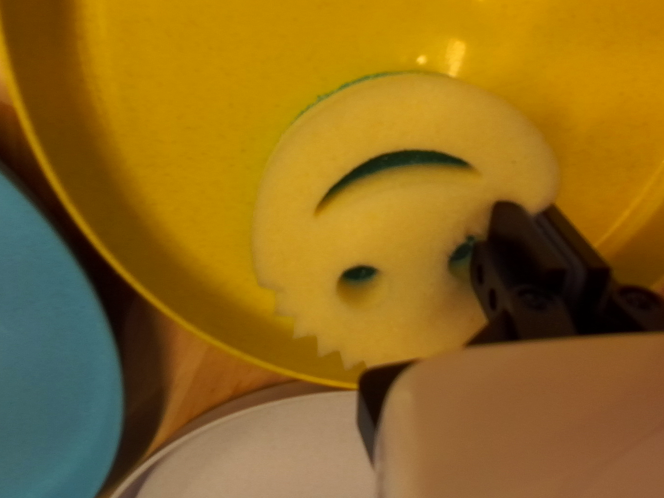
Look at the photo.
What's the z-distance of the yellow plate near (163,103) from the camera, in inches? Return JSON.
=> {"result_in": 6.5}
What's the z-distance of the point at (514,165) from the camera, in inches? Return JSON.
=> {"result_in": 5.6}
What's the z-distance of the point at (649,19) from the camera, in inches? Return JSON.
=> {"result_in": 6.7}
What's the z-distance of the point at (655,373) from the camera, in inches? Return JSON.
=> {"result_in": 2.9}
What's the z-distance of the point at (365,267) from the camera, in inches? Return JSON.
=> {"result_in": 6.7}
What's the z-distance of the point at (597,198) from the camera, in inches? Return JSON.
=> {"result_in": 7.7}
